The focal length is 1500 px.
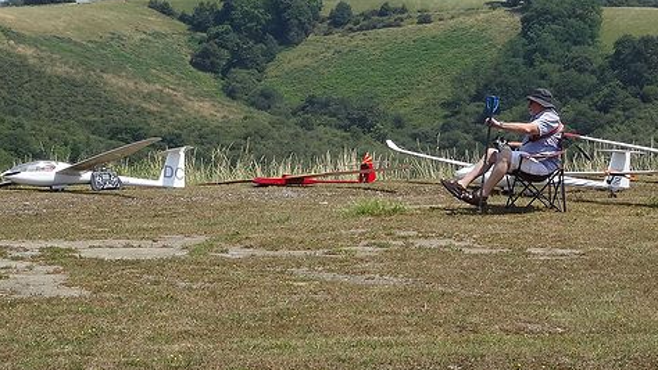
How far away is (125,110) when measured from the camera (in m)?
77.0

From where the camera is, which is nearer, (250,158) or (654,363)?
(654,363)

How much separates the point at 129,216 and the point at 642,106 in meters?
54.3

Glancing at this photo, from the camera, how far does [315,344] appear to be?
775cm

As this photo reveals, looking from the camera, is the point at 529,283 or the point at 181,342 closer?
the point at 181,342

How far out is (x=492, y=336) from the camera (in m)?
7.93

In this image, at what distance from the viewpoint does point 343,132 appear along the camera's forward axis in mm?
70093

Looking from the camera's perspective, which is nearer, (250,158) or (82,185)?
(82,185)

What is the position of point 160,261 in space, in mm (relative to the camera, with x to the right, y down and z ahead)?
(-1264, 572, 11304)

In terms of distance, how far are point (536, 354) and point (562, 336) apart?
2.30 feet

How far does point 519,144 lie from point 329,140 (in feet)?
160

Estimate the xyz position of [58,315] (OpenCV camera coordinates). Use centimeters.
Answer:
(-157, 76, 878)

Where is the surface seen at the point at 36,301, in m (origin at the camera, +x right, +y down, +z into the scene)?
(-1.81, 0.72, 9.37)

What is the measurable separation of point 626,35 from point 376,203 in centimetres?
6548

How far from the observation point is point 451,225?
44.0 ft

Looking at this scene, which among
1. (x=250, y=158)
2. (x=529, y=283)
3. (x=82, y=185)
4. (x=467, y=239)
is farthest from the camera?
(x=250, y=158)

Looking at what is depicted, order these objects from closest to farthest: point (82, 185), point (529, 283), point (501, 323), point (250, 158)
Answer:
1. point (501, 323)
2. point (529, 283)
3. point (82, 185)
4. point (250, 158)

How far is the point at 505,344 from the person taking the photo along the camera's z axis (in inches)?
299

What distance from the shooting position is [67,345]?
7.81 m

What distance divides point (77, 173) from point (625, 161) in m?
7.30

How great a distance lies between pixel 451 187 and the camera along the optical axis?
14.5 meters

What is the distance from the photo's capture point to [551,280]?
9905mm

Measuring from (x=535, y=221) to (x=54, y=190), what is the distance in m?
8.24
